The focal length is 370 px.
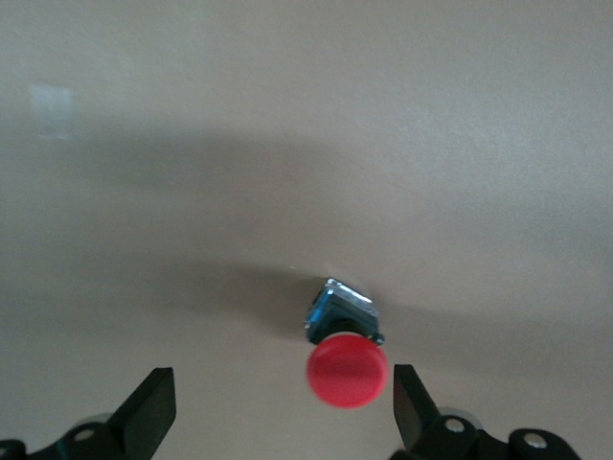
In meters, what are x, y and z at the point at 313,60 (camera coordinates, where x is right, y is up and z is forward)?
(0.002, 0.096, 0.206)

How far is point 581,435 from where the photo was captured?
0.848 feet

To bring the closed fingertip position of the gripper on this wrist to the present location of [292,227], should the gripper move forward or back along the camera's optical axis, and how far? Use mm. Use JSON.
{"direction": "forward", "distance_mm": 66}

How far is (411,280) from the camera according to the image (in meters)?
0.235

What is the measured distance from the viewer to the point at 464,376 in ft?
0.823

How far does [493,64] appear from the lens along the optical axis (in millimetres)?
203

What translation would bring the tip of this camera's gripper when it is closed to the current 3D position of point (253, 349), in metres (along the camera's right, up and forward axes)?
(-0.028, -0.016, 0.087)

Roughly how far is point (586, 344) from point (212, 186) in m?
0.262

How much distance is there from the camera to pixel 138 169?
8.83 inches

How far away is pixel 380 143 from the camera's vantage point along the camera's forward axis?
0.707 ft

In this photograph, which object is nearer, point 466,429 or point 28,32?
point 466,429

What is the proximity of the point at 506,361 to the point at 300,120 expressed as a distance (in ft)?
0.679

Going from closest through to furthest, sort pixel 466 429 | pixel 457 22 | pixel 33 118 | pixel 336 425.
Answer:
pixel 466 429 < pixel 457 22 < pixel 33 118 < pixel 336 425

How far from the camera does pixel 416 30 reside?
20.0 cm

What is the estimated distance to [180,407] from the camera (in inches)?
10.43

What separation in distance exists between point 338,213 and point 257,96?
0.271 feet

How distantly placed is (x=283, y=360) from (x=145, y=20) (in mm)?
223

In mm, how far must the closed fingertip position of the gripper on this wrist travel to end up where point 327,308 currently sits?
54

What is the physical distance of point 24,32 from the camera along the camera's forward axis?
20.8 centimetres

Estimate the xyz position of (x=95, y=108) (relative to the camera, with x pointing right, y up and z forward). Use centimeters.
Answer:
(-12.6, 7.4, 21.6)

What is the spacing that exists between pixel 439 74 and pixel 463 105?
0.022 meters

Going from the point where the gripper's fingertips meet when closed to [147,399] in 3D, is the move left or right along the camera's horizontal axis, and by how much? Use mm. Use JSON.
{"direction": "left", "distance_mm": 45}

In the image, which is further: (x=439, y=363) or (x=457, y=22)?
(x=439, y=363)

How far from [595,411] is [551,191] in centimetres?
16.1

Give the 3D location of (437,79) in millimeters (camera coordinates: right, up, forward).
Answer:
(71, 86, 206)

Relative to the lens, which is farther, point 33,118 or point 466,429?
point 33,118

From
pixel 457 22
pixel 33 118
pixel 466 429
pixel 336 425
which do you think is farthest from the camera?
pixel 336 425
